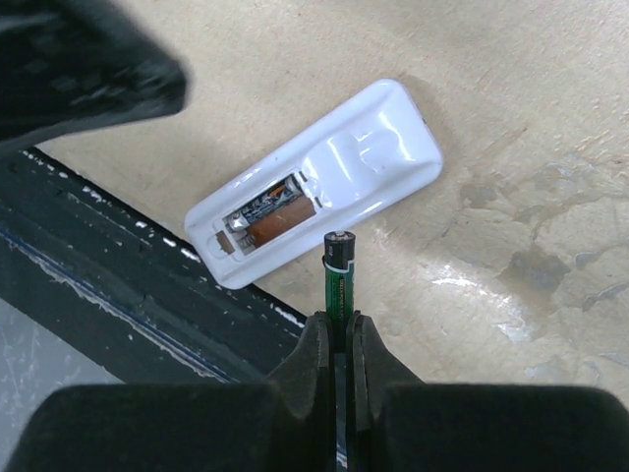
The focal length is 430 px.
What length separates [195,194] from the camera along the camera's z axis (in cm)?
24.0

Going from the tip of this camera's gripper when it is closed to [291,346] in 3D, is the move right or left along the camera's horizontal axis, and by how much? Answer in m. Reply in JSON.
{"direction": "left", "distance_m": 0.023}

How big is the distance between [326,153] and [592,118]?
11.1cm

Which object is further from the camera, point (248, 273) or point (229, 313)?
point (229, 313)

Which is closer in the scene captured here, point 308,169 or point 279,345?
point 308,169

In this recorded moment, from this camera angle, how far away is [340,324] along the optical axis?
0.13m

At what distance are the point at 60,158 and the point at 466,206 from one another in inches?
9.25

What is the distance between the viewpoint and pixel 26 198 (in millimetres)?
280

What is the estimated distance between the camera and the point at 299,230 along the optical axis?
20.3 centimetres

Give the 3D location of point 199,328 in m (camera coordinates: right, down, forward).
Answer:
(-0.069, 0.056, 0.261)

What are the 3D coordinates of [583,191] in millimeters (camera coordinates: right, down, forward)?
(115, -19, 173)

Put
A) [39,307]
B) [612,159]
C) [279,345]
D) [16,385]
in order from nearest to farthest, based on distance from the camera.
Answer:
[612,159] → [279,345] → [39,307] → [16,385]

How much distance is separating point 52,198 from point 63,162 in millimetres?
24

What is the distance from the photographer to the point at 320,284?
229 millimetres

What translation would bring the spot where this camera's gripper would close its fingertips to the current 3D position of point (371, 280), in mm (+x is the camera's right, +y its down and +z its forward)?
(19, -5, 71)

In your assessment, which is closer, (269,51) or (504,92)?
(504,92)

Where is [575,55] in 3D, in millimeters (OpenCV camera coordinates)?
(104, -72, 161)

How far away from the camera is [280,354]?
24.7cm

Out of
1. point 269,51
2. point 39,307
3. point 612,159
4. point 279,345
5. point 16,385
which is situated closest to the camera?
point 612,159

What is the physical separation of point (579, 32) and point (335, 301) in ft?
0.46

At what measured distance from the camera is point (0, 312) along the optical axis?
0.31 m

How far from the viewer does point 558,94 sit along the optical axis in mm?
167

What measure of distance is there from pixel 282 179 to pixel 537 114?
0.372 feet

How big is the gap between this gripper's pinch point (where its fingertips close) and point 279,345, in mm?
108

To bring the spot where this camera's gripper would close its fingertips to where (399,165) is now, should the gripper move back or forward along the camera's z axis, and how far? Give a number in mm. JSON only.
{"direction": "forward", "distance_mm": 31}

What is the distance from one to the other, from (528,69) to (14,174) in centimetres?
29.6

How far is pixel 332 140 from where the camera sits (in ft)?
0.61
